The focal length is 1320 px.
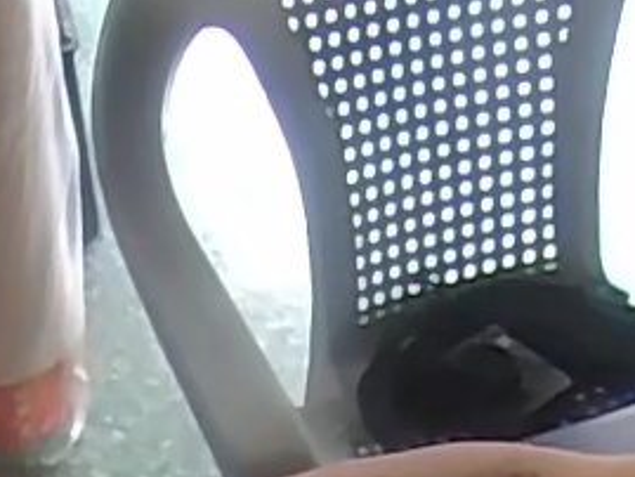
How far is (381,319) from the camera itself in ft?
3.219

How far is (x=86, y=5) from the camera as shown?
2024mm

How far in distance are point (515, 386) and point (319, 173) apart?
0.672 feet

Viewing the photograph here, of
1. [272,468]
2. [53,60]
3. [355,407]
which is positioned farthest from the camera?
[53,60]

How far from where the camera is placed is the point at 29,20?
1.141m

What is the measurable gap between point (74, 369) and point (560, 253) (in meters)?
0.581

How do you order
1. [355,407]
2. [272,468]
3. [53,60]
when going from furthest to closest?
[53,60], [355,407], [272,468]

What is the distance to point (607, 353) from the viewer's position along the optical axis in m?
0.973

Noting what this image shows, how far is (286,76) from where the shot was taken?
88.9 cm

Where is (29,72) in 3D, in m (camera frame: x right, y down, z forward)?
(-0.260, -0.150, 1.182)

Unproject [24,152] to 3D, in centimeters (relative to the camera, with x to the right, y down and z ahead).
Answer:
(-27.7, -8.2, 124.0)

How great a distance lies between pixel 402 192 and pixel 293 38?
0.157 m

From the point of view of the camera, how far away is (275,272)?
1652 millimetres

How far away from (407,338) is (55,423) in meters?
0.577

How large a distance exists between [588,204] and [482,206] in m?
0.093

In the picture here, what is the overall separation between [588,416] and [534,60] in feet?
0.858

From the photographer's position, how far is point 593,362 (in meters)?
0.966

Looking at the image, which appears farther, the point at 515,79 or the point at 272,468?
the point at 515,79

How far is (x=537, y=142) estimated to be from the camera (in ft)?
3.300

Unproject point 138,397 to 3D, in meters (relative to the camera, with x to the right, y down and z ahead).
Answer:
(-0.202, 0.179, 1.481)

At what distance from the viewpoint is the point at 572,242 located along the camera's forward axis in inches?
41.24

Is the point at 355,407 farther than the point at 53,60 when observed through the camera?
No
